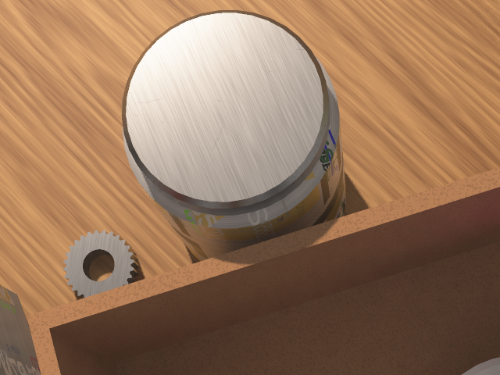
From the lens, the jar at 234,132 is about 16.9 in away.
Looking through the camera, the gear at 96,249 is about 21.9 in away.
The surface at 48,218 has a depth from the camera of 22.7 in.
The distance from the camera to the surface at 103,137 comes out to 23.0 in.
